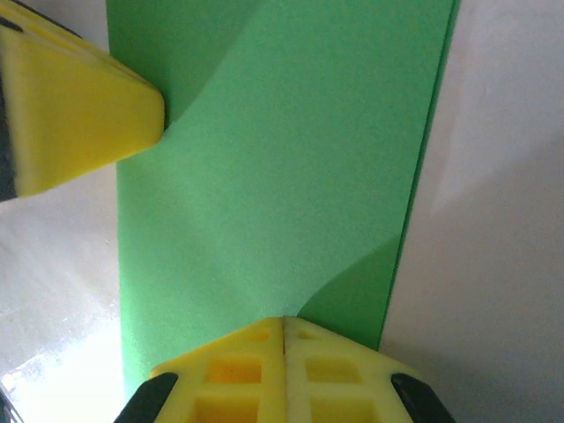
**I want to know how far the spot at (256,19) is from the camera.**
~7.7 centimetres

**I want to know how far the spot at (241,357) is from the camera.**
~7.1 centimetres

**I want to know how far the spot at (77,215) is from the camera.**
~14.6 centimetres

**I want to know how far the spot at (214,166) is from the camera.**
~9.5 centimetres

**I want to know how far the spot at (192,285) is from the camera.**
~11.2 centimetres

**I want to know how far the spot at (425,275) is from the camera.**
~6.9 centimetres

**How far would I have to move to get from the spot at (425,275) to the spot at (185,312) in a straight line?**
~8.1 centimetres

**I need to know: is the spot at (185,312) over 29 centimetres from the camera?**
No

